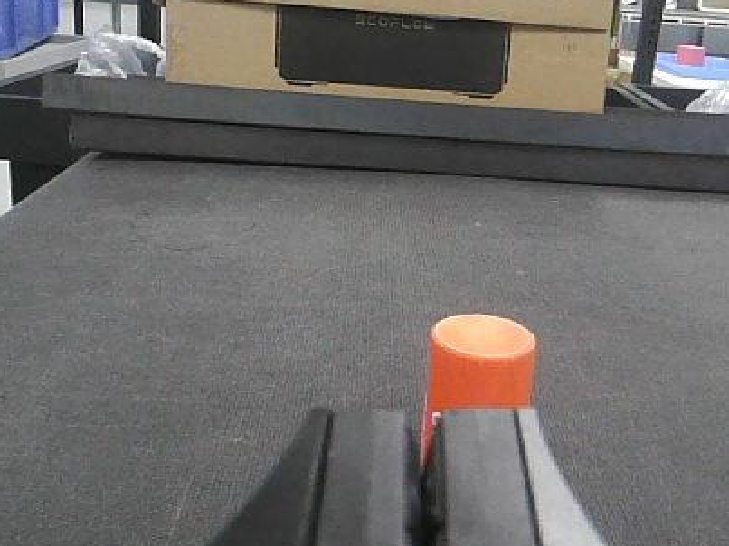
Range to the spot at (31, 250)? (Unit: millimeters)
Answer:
From the viewpoint of this photo, the spot at (31, 250) is 666 millimeters away.
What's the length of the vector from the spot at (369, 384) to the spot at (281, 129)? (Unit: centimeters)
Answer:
The Euclidean distance from the spot at (369, 384) to the spot at (281, 129) measures 45.9 centimeters.
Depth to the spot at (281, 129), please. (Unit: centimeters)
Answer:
Relative to the camera, the spot at (281, 129) sits at a depth of 89.5 centimeters.
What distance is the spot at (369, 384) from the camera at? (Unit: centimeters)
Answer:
Looking through the camera, the spot at (369, 384) is about 49.3 centimeters away.
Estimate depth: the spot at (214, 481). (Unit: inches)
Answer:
Along the camera's viewing axis, the spot at (214, 481) is 15.9 inches out.
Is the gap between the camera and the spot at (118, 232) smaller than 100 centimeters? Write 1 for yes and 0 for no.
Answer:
1
